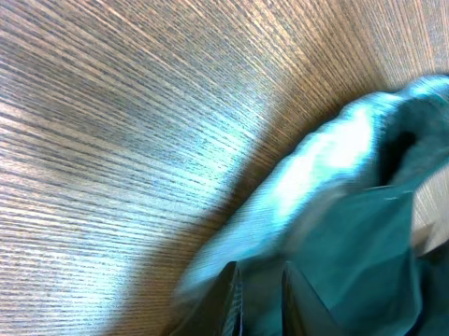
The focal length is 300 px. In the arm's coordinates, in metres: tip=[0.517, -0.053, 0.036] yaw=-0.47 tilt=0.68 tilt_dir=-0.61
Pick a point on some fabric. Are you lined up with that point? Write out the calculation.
Fabric: pixel (323, 218)
Spot straight below the gripper: (191, 202)
Gap right in the picture ≈ 0.075 m
Gap up in the picture ≈ -0.040 m
Picture right, in the arm's axes = (cos(yaw), sin(yaw)) = (cos(-0.47), sin(-0.47)) = (0.892, -0.453)
Picture up, in the arm's axes = (-sin(yaw), cos(yaw)) = (0.453, 0.892)
Move = gap right · picture right + gap up · picture up = 0.075 · (0.892, -0.453) + (-0.040) · (0.453, 0.892) = (0.049, -0.070) m
Goal = tip + move = (0.517, -0.053) + (0.049, -0.070) = (0.566, -0.123) m
Distance to move = √(0.049² + (-0.070)²) = 0.085 m
Lined up (within 0.02 m)? 0.085 ≥ 0.02, so no
